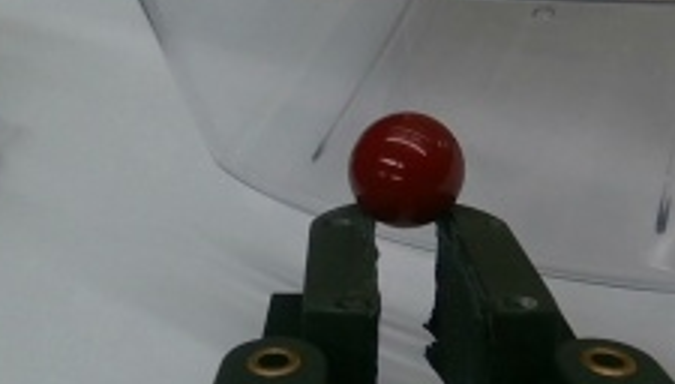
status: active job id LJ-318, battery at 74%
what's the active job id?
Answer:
it's LJ-318
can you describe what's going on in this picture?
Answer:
a dark gripper is reaching in from the bottom of the view with a shiny red ball at the tips of its two fingers. behind it there's a clear plastic tray or container on a pale surface.
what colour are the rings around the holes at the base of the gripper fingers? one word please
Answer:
gold
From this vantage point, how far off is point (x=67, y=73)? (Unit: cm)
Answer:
24.6cm
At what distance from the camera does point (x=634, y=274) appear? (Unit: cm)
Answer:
14.4cm
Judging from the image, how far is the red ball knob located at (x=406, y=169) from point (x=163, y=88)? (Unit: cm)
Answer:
15.2cm
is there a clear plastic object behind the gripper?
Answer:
yes, there's a clear plastic tray or container behind it.
